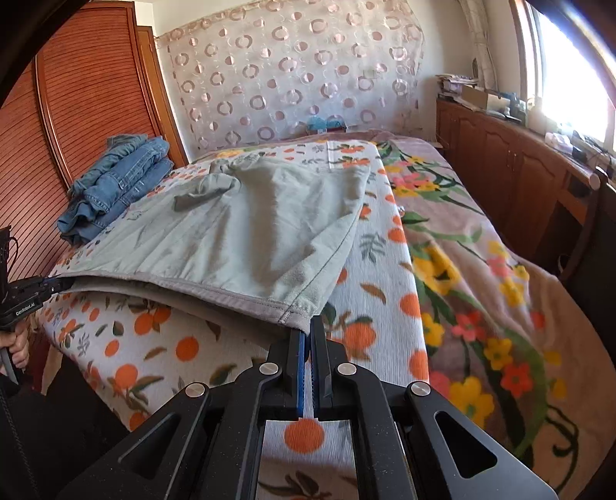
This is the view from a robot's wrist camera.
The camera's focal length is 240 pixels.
(1) What's the range from the camera to the orange-print sheet seen at (381, 277)? A rough figure will do.
Solution: Approximately 180 mm.
(2) Is point (399, 167) nearer than 400 mm to the camera or not?
Solution: Nope.
(3) Could you check which is nearer to the camera, point (205, 76) or point (395, 329)?
Solution: Point (395, 329) is closer to the camera.
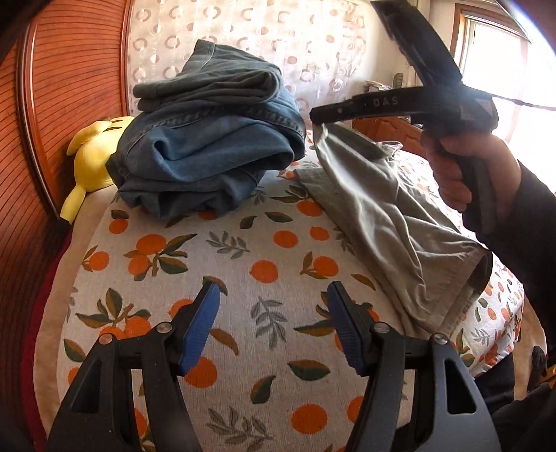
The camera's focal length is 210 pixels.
(4) What's the range from the camera to point (144, 219)? A rough figure will do.
Solution: Approximately 176 mm.
(5) Is point (238, 384) nearer than 210 mm to the camera or not?
Solution: Yep.
(6) Could you check which is nearer to the camera, point (128, 242) or point (138, 129)?
Solution: Point (138, 129) is closer to the camera.
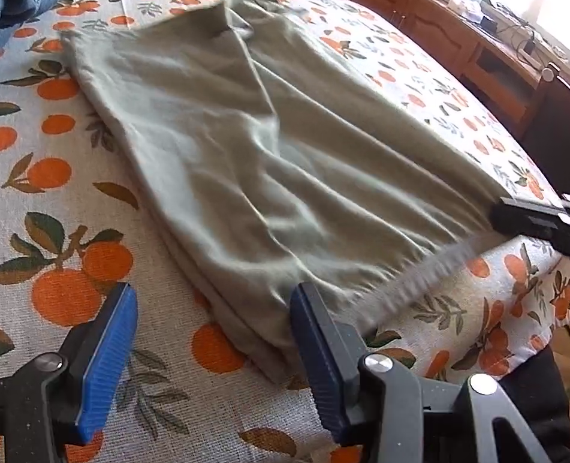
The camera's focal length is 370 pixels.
(7) What's the range from the camera to point (429, 39)? A rough figure will do.
Solution: Approximately 1311 mm.
(8) Is the wooden cabinet seen at (433, 10) nearer than 2000 mm to the camera or not?
Solution: Yep.
(9) Could you check which is nearer to the camera, point (81, 47) or point (0, 242)?
Solution: Point (0, 242) is closer to the camera.
